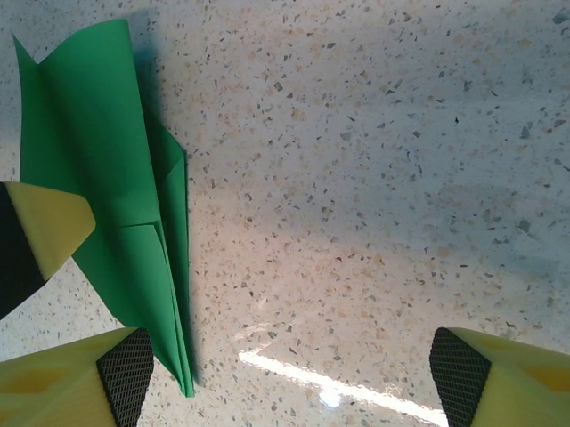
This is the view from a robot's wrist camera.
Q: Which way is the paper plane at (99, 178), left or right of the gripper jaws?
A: left
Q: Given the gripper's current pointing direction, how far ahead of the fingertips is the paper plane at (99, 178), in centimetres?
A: About 10.3 cm, forward only.
